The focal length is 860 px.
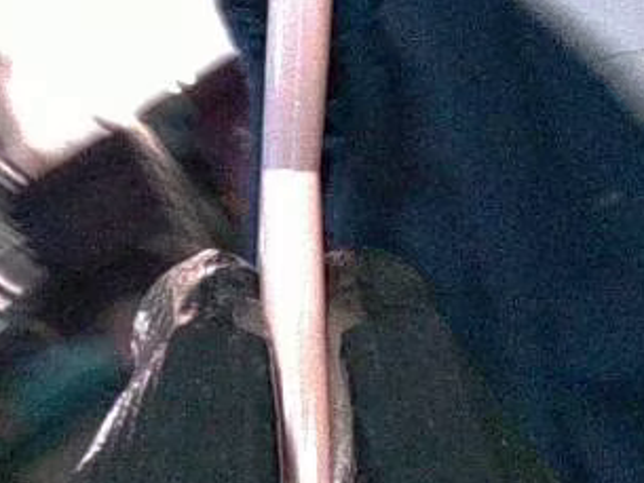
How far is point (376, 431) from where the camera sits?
2.56 inches

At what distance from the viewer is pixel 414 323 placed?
7.8cm

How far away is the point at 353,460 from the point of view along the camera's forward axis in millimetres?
66

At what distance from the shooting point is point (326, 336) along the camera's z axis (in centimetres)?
8.0

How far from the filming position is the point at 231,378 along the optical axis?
6.8cm

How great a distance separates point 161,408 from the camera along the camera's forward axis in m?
0.065

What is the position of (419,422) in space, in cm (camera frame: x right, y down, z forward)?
(0.7, 1.4, 6.5)

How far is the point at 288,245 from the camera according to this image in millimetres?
82

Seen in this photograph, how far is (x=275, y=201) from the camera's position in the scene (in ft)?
0.278

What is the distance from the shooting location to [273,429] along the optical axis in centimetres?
6.5
